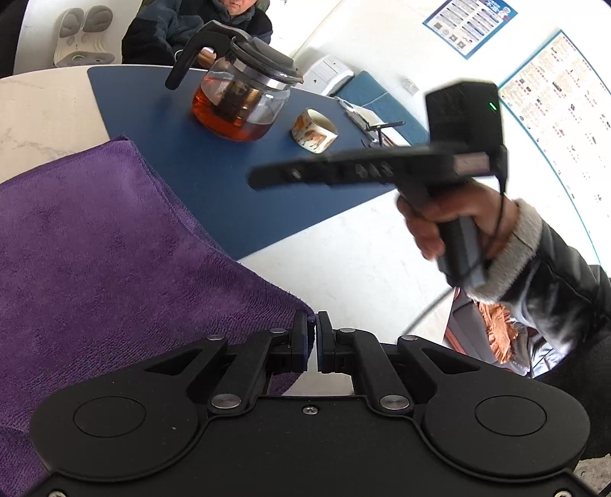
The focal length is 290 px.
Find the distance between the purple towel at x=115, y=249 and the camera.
16 cm
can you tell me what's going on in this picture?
a black gripper is at the corner of a purple towel on a table, while someone holds another black handheld device nearby and a glass teapot sits further back.
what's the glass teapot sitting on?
the blue mat
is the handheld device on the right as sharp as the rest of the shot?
no, it's a bit blurry
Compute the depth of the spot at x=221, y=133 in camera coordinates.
30 cm
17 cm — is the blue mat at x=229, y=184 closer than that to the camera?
no
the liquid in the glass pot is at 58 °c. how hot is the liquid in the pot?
it's at 58 °c.
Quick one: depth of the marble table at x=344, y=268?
31 cm
